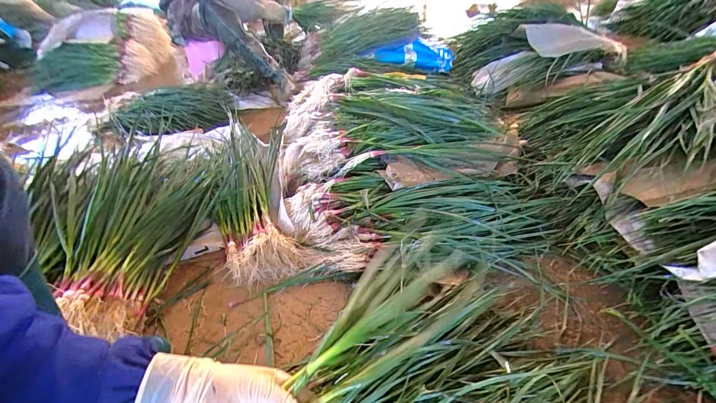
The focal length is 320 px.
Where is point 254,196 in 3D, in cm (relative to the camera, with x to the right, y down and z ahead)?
(-27.6, -1.5, 85.2)

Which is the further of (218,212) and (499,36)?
(499,36)

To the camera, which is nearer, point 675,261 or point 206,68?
point 675,261

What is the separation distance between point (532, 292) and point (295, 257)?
0.507m

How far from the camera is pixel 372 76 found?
1.047m

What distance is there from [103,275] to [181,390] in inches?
17.95

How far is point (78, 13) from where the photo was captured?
1.874 m

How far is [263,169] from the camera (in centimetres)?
97.3

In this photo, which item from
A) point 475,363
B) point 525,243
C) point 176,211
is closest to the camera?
point 475,363

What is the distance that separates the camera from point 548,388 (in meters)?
0.479

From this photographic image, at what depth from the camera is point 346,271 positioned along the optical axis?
68.8 centimetres

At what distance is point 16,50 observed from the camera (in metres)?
1.858

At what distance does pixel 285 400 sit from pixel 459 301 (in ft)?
1.241

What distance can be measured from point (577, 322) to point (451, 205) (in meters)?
0.322

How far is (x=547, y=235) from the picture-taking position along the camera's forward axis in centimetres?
73.0

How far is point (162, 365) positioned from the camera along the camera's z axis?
0.327 metres

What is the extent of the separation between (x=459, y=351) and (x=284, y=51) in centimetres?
156.2

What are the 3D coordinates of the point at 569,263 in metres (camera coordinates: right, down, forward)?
(0.456, 0.134, 0.691)

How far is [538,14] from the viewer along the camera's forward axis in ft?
4.220

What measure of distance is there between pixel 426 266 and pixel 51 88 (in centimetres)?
220.5

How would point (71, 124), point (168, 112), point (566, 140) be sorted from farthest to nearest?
1. point (71, 124)
2. point (168, 112)
3. point (566, 140)

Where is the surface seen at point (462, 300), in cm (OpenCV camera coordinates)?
(19.2, 18.2, 59.1)
